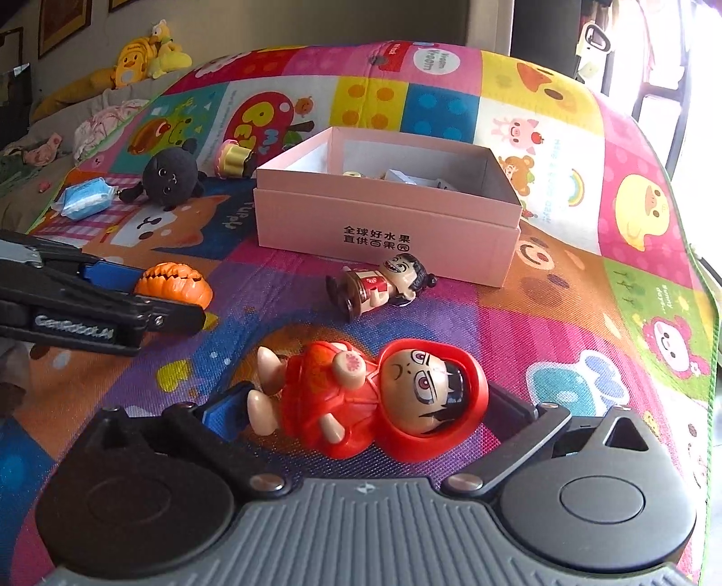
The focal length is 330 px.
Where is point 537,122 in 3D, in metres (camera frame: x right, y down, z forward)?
(0.240, -0.252, 0.374)

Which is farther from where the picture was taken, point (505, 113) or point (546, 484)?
point (505, 113)

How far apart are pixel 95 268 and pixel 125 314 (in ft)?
0.275

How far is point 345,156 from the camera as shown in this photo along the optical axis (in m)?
0.391

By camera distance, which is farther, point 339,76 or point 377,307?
point 339,76

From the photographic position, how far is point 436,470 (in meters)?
0.123

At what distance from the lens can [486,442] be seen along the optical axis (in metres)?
0.143

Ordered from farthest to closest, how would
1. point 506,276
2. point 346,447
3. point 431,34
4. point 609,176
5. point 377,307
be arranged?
point 431,34, point 609,176, point 506,276, point 377,307, point 346,447

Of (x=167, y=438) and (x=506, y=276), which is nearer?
(x=167, y=438)

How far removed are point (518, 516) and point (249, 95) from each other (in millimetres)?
571

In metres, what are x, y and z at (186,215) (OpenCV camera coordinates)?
(-0.194, -0.095, 0.319)

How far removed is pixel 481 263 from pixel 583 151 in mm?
320

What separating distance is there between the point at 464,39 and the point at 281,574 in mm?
800

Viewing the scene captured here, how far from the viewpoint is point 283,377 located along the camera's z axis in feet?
0.374

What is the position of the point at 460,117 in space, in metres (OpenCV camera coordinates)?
(0.129, -0.251, 0.391)

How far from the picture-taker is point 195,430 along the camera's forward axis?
0.236 feet

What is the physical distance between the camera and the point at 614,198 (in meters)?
0.368

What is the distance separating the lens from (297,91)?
0.418m

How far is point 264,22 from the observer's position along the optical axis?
955 mm

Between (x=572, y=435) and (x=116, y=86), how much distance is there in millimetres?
1868

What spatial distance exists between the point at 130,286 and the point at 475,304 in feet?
0.773

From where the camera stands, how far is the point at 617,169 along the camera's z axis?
361mm

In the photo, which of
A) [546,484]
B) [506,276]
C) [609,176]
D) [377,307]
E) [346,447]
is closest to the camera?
[546,484]
